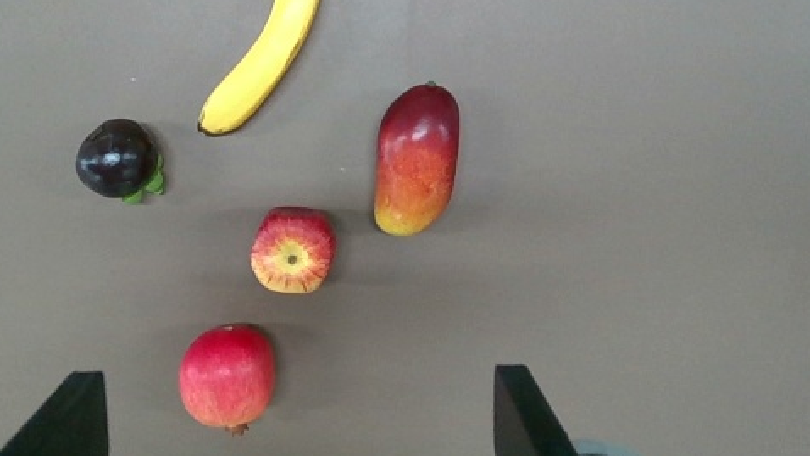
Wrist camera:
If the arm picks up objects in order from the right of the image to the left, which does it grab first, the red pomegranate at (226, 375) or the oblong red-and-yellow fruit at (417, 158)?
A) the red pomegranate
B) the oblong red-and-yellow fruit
B
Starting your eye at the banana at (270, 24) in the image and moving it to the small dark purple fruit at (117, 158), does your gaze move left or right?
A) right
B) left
B
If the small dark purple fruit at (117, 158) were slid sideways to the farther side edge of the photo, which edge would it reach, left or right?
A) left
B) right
B
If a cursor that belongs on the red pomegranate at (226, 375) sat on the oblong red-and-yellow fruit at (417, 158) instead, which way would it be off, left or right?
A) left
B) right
B
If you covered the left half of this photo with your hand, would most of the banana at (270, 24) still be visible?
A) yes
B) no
B
